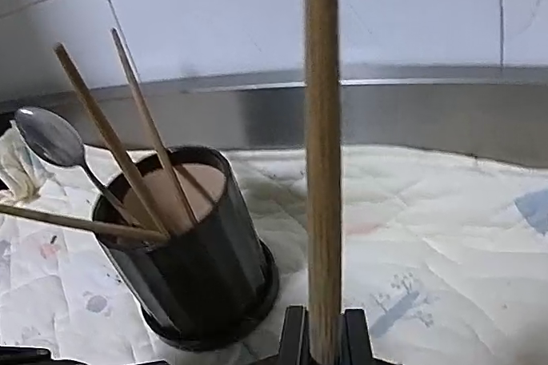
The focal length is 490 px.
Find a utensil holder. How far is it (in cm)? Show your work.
Location: (204, 286)
Edges: (130, 289), (250, 217)
Apparent span = √((250 - 130)² + (289 - 217)²) = 140 px
Physical span ≈ 9.6 cm
Depth = focal length · physical span / apparent span = 490 · 9.6 / 140 = 33.6 cm
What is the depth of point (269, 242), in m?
0.41
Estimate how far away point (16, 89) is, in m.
0.50
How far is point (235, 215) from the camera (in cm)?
31.5
